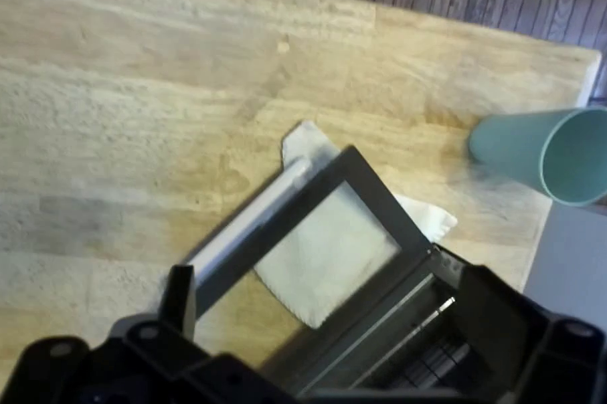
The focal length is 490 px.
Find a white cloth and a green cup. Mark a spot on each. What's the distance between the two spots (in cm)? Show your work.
White cloth: at (326, 269), depth ≈ 54.1 cm
Green cup: at (513, 146), depth ≈ 47.4 cm
Difference across the image ≈ 21.0 cm
Depth difference = 54.1 − 47.4 = 6.7 cm
Total distance = √(difference across the image² + depth difference²) = √(21.0² + 6.7²) = 22.0 cm
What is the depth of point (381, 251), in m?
0.547
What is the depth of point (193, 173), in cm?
50.4
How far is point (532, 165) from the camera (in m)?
0.446
